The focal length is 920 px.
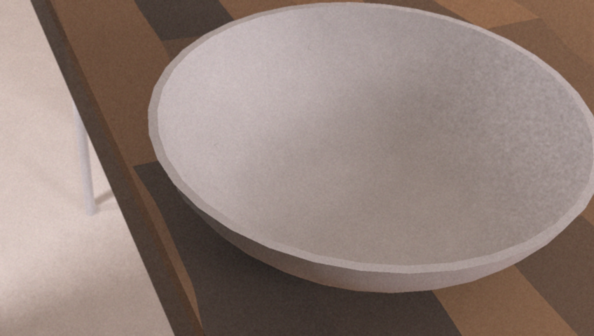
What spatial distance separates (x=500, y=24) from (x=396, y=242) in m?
0.168

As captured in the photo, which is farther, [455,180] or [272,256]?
[455,180]

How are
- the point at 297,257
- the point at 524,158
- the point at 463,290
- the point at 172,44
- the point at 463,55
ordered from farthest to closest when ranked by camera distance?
the point at 172,44 > the point at 463,55 > the point at 524,158 > the point at 463,290 > the point at 297,257

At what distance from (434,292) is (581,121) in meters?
0.077

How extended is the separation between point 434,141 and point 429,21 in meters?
0.047

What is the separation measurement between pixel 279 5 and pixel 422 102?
4.32 inches

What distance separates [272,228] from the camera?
309mm

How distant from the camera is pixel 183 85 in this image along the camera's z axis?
12.70 inches

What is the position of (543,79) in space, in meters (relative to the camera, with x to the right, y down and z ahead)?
(0.089, -0.032, 0.331)

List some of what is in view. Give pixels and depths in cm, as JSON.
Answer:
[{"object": "bowl", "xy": [373, 144], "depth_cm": 34.9}]

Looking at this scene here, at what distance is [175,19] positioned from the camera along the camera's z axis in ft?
1.381

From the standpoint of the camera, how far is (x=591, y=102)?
38.7 cm

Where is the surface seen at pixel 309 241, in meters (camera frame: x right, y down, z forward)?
(0.004, 0.024, 0.306)

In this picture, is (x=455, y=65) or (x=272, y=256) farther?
(x=455, y=65)

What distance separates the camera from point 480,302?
29.4 centimetres

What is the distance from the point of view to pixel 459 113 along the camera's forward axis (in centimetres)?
35.1

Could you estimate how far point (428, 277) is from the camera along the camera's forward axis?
0.825 ft

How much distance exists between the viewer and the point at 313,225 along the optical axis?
312mm
